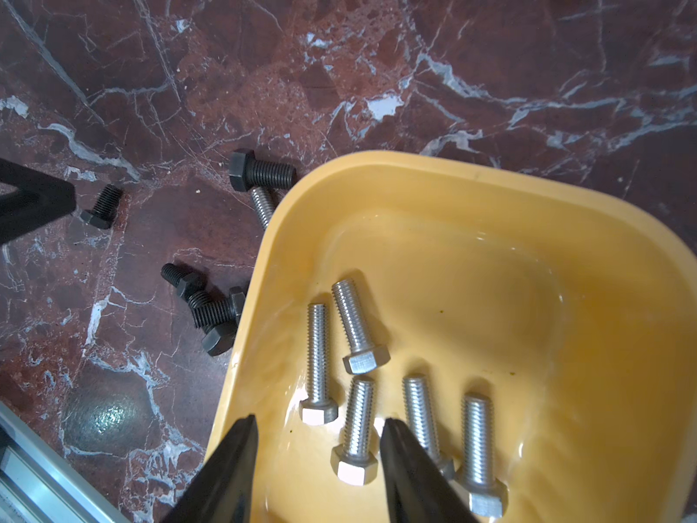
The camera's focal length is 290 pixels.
Looking at this photo, what's the depth of the spot at [160, 488] (metres)? Format: JSON
Answer:
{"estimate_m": 0.205}
In three-dimensional space, how far apart are the spot at [429, 165] and the spot at [360, 480] (metres)? Format: JSON
Answer:
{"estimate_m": 0.152}
Let me know the depth of the spot at [360, 480]. Give it in metres. Format: JSON
Answer:
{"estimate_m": 0.159}
Give the depth of the spot at [429, 165] relative to the camera. Give it in metres. Format: JSON
Answer:
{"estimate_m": 0.119}
What's the distance from my viewpoint to the spot at [384, 78] (metres)? Format: JSON
Answer:
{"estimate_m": 0.192}
quick check: the spot at [0, 26] or the spot at [276, 98] closer to cam? Format: JSON
Answer:
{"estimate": "spot at [276, 98]"}
